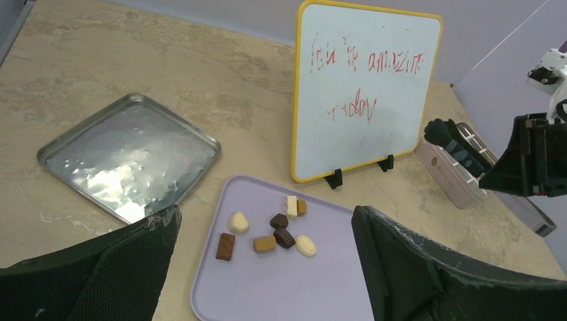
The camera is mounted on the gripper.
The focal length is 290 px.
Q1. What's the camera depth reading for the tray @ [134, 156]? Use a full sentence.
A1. The distance between the lens and the tray @ [134, 156] is 43.0 centimeters.

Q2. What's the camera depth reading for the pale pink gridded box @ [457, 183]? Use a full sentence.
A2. The distance between the lens and the pale pink gridded box @ [457, 183] is 62.4 centimeters.

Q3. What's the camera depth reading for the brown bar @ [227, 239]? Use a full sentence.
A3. The distance between the lens and the brown bar @ [227, 239] is 40.1 centimeters.

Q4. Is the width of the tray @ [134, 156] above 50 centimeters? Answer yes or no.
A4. no

